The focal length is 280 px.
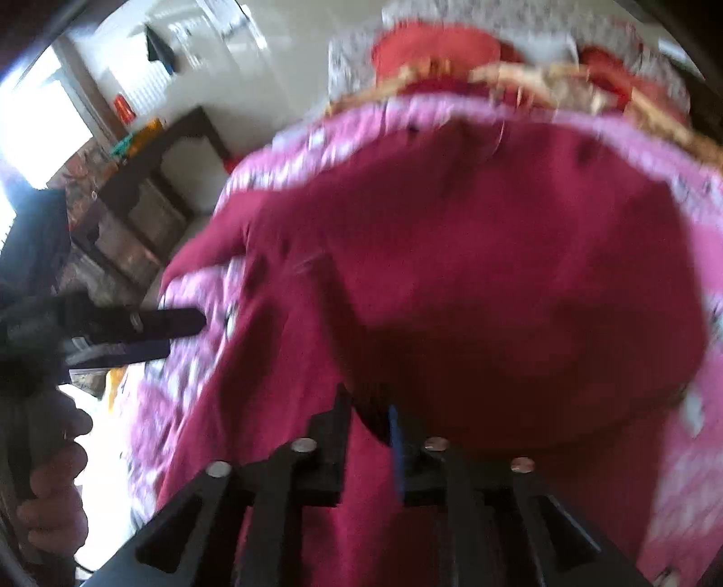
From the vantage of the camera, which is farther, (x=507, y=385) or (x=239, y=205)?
(x=239, y=205)

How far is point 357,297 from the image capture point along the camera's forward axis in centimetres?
20.5

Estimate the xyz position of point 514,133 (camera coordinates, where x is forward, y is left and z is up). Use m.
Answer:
(0.198, -0.149, 0.184)

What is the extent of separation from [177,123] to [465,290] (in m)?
1.628

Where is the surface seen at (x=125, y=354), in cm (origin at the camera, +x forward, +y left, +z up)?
(14.4, 17.0, -2.5)

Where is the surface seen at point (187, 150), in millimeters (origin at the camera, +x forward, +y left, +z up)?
(1329, 1184, 1140)

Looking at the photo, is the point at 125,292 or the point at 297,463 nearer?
the point at 297,463

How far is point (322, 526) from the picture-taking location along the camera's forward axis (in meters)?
0.134

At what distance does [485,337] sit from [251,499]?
5.94 inches

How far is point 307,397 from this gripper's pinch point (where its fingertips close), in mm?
58

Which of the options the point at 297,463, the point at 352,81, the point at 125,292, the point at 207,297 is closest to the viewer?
the point at 297,463

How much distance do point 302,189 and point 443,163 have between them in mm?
131

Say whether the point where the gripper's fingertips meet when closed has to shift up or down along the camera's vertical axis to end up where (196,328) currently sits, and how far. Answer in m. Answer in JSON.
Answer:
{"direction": "up", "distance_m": 0.032}

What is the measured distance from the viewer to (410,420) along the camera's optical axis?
0.093 meters

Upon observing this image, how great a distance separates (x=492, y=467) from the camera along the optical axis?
68 mm

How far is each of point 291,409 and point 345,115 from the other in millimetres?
396

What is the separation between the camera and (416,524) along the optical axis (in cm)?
11.5

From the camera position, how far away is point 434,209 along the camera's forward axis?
0.212 meters

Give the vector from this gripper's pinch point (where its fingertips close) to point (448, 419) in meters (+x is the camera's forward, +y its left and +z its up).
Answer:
(0.012, -0.045, -0.018)

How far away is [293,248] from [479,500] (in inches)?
9.07

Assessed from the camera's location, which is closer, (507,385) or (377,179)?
(507,385)

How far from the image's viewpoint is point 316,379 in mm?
177

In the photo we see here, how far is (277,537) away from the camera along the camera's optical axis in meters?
0.044

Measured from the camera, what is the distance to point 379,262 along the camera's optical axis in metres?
0.216

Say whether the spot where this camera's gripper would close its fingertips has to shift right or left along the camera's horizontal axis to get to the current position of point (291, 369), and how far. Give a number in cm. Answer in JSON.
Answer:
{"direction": "left", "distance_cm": 5.2}

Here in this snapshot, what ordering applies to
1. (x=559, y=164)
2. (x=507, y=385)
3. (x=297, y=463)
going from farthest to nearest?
1. (x=559, y=164)
2. (x=507, y=385)
3. (x=297, y=463)

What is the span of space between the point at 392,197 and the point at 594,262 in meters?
0.172
